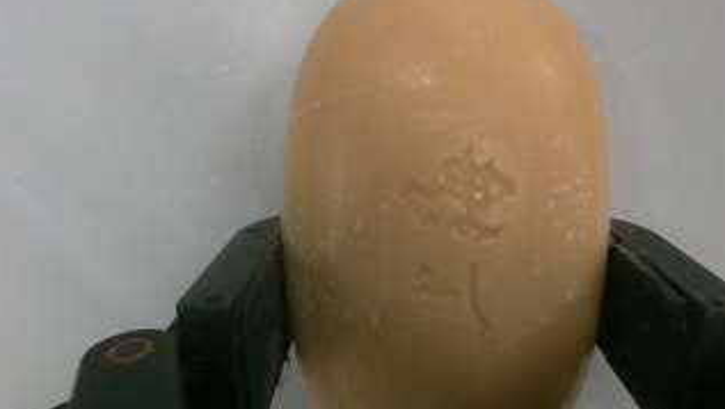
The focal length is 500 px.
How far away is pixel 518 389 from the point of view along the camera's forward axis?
73 millimetres

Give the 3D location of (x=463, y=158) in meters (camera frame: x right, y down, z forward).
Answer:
(0.014, -0.006, 0.067)

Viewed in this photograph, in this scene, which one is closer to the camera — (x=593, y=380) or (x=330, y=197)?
(x=330, y=197)

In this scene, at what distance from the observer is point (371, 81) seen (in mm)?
69

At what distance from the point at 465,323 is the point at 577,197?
0.024 metres

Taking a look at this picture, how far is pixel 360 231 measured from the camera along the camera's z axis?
7.1cm

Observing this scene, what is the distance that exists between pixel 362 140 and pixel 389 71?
0.010 m

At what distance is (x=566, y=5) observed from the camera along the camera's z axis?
3.73 inches

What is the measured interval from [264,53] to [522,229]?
0.062m

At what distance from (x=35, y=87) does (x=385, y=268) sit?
0.271 feet

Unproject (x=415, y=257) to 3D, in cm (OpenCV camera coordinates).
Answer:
(0.8, 0.7, 7.0)

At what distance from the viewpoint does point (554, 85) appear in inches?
2.72

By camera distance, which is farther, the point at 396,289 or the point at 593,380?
the point at 593,380

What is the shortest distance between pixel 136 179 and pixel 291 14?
0.046m

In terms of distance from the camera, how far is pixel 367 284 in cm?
7.2

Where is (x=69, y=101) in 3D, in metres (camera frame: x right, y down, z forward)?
(-0.058, -0.020, 0.104)

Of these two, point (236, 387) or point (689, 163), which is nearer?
point (236, 387)

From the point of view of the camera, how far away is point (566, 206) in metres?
0.069

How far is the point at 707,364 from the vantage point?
63 mm

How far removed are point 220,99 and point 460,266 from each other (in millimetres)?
61

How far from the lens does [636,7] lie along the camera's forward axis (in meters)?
0.094
